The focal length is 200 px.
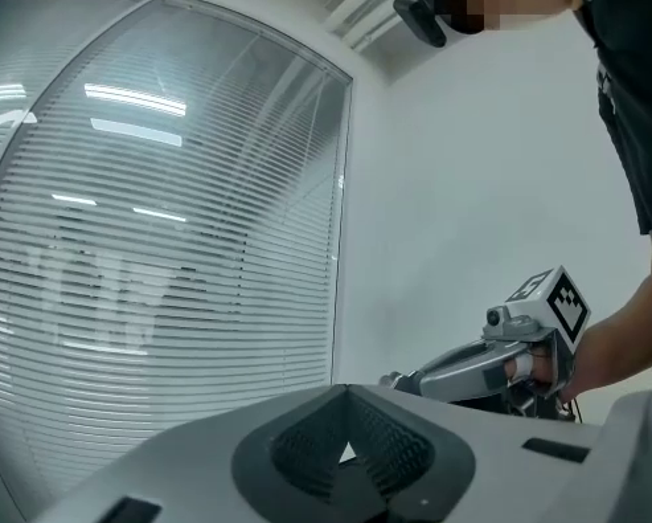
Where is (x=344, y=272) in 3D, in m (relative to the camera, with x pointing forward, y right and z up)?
(0.695, 0.064, -0.037)

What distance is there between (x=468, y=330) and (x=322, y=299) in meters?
0.496

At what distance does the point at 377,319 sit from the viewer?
73.7 cm

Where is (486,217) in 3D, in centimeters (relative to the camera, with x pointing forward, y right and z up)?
(53.3, 51.9, 16.0)

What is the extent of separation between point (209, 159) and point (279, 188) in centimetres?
22.3

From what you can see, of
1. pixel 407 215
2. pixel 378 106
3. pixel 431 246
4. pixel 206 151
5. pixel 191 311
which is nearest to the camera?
pixel 191 311

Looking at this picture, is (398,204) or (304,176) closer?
(304,176)

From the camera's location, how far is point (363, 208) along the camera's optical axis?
2.542ft

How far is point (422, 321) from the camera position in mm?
648

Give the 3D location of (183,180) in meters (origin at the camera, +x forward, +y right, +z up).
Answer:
(0.470, -0.377, 0.217)

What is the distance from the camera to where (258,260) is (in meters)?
0.560

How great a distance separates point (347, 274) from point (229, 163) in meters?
0.511

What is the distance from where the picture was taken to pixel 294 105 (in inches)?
27.36

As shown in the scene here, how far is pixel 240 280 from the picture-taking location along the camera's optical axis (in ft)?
1.714

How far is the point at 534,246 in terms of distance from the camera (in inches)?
15.68

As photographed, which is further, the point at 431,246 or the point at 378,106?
the point at 378,106

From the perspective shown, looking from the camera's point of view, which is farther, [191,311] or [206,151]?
[206,151]

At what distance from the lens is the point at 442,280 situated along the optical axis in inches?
24.54

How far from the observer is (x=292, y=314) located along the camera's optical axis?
0.588m

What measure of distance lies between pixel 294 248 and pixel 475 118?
2.882ft

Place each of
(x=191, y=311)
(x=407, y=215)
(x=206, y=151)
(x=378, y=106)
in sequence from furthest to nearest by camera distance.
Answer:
1. (x=378, y=106)
2. (x=407, y=215)
3. (x=206, y=151)
4. (x=191, y=311)

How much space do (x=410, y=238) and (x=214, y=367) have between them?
78.9 centimetres

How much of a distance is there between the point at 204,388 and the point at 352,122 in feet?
3.667
